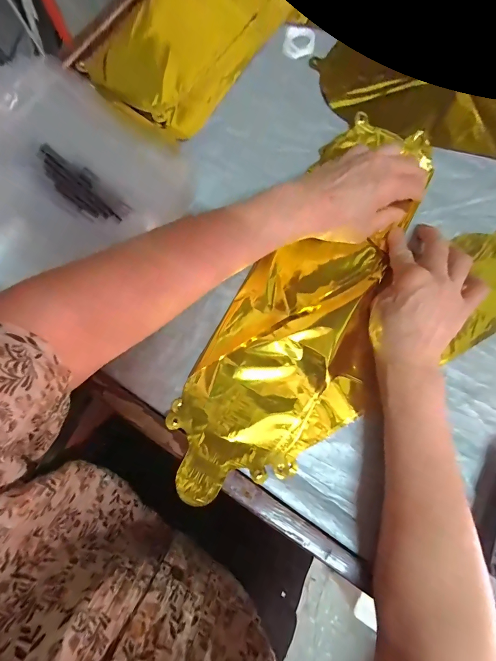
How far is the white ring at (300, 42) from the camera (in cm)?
39.1
